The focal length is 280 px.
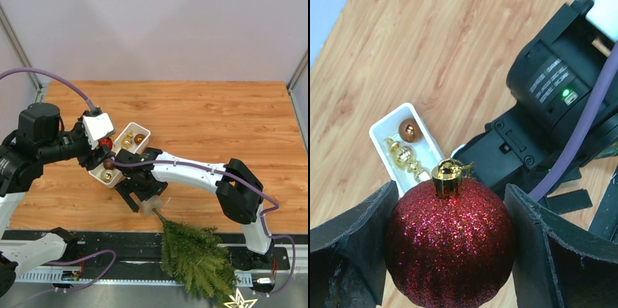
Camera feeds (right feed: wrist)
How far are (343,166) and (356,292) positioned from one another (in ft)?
1.841

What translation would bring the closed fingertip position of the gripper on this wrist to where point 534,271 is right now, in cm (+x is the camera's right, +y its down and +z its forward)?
(3.1, 2.0, -5.7)

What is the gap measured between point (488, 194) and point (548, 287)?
44 millimetres

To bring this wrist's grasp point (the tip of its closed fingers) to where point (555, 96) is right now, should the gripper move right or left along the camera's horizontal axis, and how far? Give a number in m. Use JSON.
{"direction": "right", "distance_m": 0.064}

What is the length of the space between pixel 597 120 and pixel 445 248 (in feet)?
0.399

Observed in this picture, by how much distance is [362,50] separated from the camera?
0.641m

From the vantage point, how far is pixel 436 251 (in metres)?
0.097

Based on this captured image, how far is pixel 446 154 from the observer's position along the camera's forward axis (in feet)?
1.756

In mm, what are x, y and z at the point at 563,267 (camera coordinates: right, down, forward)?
(25, 29, 70)

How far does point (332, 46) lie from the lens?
66.9 cm

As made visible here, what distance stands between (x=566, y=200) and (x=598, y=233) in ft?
0.490

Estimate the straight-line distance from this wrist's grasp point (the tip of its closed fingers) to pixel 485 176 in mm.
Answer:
70

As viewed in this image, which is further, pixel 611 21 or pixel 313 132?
pixel 313 132

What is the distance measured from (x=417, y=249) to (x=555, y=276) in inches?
1.86

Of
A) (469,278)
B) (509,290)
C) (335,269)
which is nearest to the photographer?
(335,269)

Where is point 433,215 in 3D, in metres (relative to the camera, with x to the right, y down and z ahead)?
(-0.011, 0.022, 0.101)

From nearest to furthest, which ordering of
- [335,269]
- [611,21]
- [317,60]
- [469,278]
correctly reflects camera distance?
[335,269] < [469,278] < [611,21] < [317,60]

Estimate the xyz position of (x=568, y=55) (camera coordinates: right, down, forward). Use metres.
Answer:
(0.063, -0.060, 0.170)

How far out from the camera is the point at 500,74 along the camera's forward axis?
21.31 inches

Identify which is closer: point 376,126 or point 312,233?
point 312,233

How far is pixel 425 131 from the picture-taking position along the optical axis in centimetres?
48.7

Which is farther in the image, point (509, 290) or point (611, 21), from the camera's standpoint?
point (509, 290)

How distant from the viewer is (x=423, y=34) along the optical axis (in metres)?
0.607

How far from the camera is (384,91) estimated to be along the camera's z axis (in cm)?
60.2

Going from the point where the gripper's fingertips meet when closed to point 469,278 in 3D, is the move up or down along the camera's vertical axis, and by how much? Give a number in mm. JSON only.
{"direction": "down", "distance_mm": 25}

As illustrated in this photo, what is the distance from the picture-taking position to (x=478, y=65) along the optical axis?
55.7 cm

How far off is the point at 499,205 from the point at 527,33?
51.3 centimetres
